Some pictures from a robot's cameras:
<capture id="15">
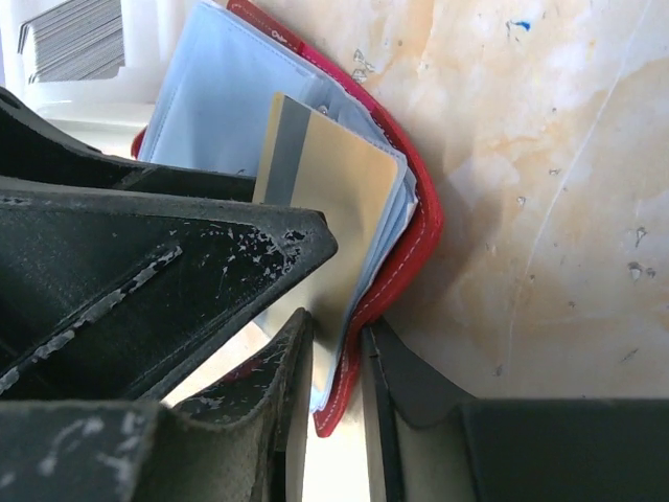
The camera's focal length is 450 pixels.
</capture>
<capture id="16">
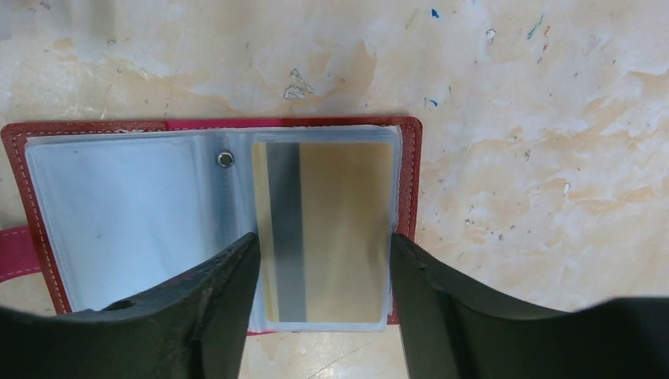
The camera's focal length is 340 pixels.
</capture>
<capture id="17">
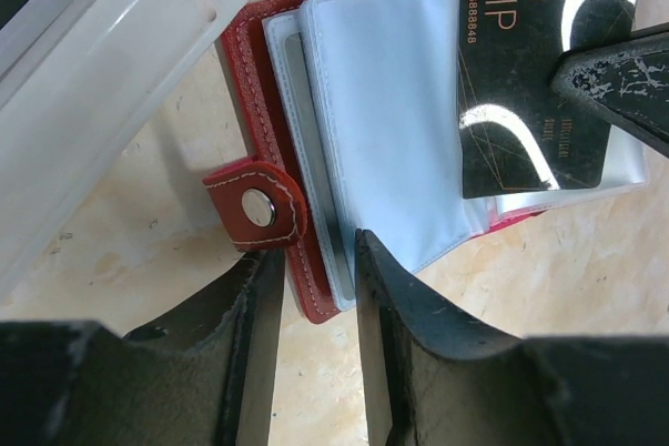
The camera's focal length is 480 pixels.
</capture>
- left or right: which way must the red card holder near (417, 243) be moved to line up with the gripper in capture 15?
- left
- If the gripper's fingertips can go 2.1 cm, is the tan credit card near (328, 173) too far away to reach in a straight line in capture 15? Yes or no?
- yes
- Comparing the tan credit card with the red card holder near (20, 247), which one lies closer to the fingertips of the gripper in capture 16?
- the tan credit card
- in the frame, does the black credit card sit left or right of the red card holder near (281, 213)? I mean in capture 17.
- right
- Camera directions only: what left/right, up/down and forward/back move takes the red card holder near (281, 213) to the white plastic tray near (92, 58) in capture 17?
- left: 2.9 cm, up: 3.0 cm and back: 4.5 cm
